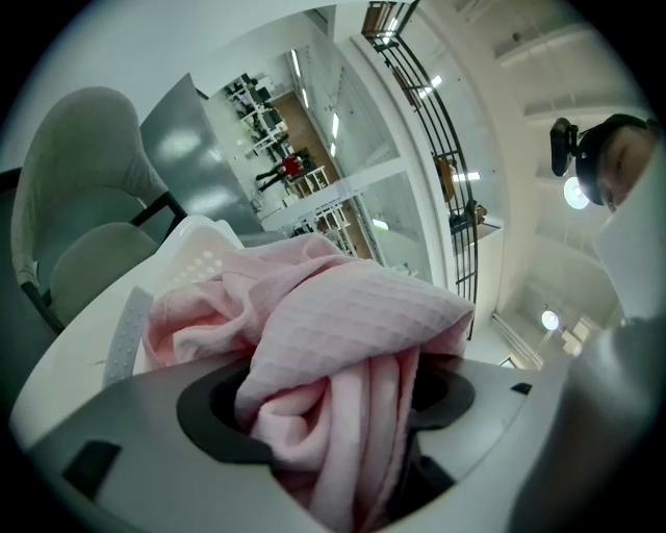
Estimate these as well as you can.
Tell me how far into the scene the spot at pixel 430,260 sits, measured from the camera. 268.4 cm
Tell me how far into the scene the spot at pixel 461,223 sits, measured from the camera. 262.1 cm
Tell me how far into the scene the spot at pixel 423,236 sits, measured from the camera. 257.8 cm
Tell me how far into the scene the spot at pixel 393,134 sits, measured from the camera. 187.5 cm
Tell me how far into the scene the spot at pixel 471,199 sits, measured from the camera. 237.5 cm
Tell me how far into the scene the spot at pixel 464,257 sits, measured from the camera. 296.2 cm
